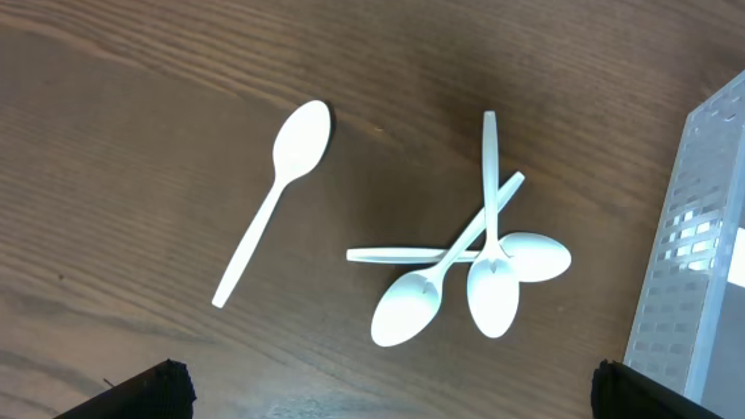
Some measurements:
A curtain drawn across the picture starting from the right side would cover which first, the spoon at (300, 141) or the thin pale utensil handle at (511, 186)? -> The thin pale utensil handle
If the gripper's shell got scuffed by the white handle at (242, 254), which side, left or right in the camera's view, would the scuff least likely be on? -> Right
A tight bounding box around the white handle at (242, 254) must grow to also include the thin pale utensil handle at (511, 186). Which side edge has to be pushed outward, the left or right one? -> Right
